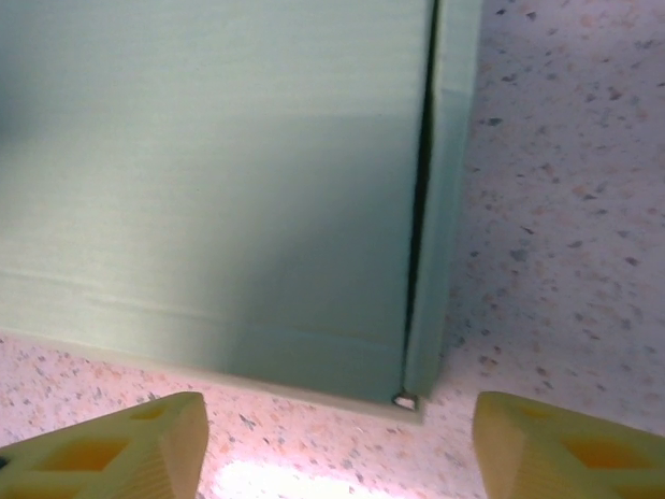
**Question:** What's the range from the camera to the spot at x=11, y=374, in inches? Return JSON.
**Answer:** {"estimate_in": 7.1}

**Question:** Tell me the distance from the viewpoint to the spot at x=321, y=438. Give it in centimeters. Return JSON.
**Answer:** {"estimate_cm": 13.5}

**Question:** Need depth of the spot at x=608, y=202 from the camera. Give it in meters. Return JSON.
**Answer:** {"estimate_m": 0.112}

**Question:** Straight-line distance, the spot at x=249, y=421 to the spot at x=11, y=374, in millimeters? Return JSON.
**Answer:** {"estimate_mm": 118}

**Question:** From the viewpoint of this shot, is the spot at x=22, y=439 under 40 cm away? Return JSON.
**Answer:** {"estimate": true}

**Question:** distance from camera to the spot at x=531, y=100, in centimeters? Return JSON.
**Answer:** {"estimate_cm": 11.9}

